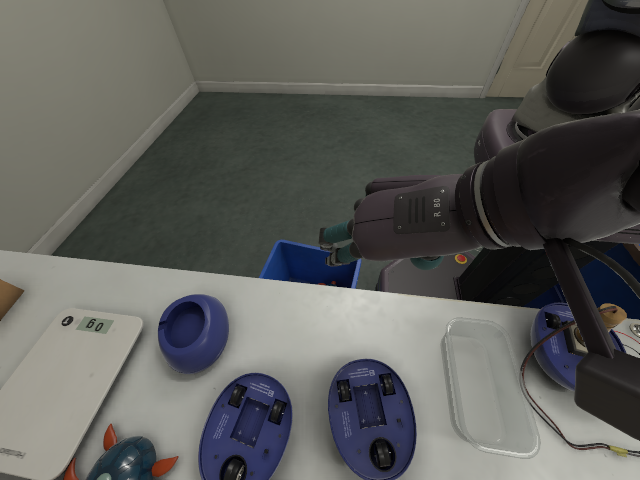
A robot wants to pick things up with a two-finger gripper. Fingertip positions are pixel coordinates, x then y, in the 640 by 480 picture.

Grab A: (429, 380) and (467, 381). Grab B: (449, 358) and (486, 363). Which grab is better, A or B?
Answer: A

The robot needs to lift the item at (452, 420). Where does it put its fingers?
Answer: [[437, 382], [460, 384]]

